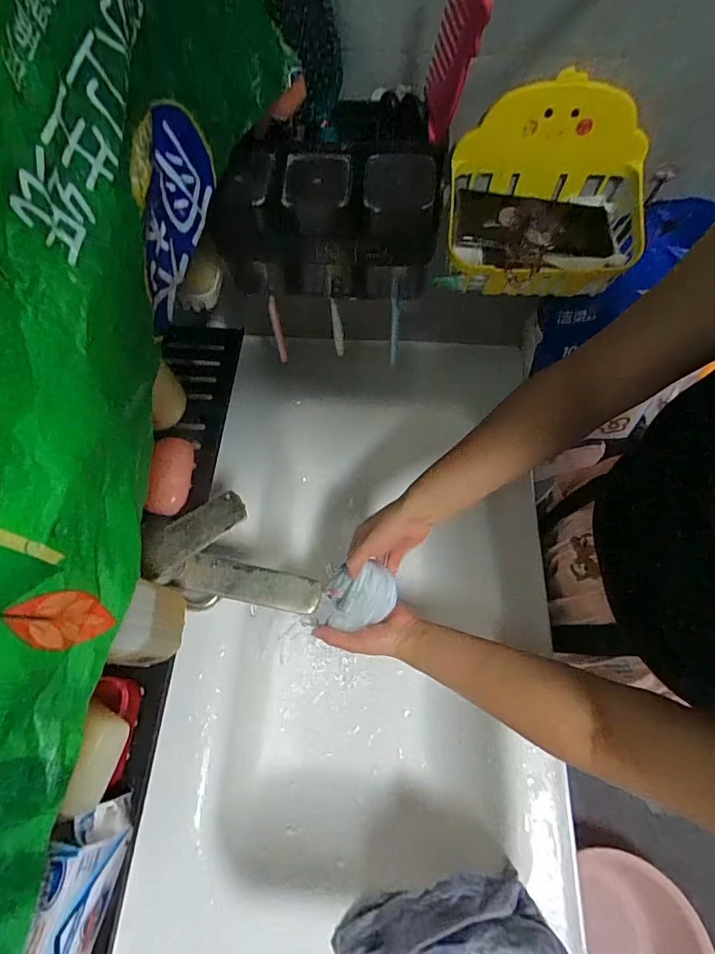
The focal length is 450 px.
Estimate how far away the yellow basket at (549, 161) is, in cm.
44.5
